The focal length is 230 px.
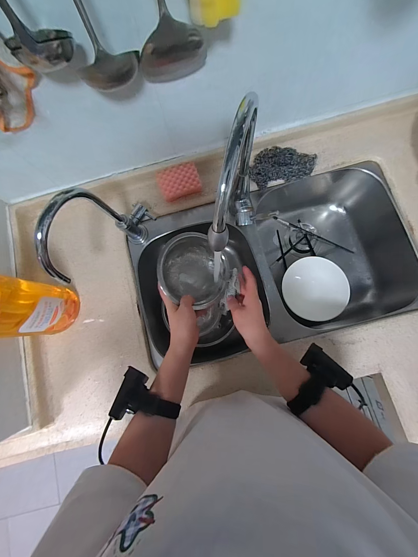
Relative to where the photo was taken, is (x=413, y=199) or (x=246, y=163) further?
(x=413, y=199)

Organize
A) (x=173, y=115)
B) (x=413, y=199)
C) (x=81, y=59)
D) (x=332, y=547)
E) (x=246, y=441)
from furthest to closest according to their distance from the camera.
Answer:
(x=413, y=199), (x=173, y=115), (x=81, y=59), (x=246, y=441), (x=332, y=547)

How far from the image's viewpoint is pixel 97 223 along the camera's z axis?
591 mm

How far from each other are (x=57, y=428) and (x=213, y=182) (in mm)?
671

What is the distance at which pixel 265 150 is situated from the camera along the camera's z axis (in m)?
0.58

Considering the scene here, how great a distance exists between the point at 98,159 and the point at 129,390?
19.87 inches

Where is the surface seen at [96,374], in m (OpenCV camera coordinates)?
(-0.256, 0.219, 0.525)

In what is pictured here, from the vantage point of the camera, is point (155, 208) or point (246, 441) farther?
point (155, 208)

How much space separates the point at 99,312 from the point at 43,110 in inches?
15.94

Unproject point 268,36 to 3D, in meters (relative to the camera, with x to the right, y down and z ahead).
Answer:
(0.097, -0.396, 0.377)

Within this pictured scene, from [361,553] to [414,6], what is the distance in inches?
29.00

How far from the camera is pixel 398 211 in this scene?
560 mm

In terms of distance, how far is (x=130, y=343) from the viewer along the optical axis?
534 mm

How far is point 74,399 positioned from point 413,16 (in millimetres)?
999

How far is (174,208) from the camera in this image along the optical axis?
59.3 cm

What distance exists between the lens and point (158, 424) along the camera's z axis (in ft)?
1.14

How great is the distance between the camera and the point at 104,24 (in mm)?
317

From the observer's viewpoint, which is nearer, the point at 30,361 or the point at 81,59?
the point at 81,59

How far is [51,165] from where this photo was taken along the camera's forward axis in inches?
20.59

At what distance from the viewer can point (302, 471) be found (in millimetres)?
197

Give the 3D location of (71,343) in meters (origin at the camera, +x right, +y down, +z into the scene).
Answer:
(-0.322, 0.153, 0.540)

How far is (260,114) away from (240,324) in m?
0.47

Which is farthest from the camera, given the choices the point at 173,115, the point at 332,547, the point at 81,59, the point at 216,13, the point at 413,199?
the point at 413,199
